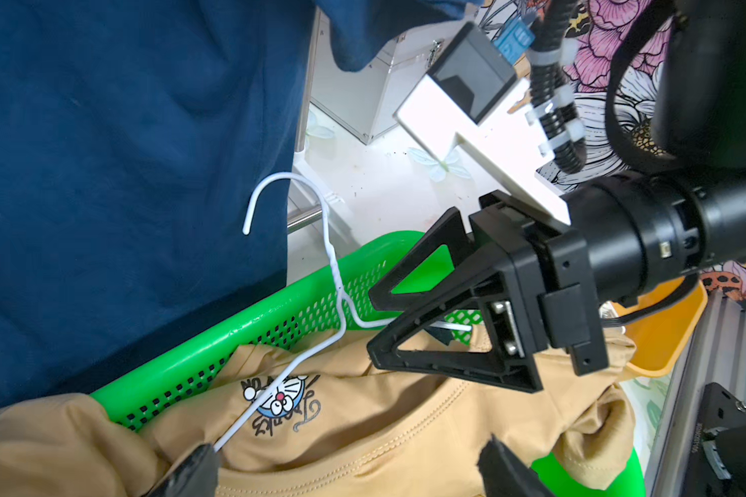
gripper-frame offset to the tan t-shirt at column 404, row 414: right 3.3 cm, down 9.1 cm, forward 9.8 cm
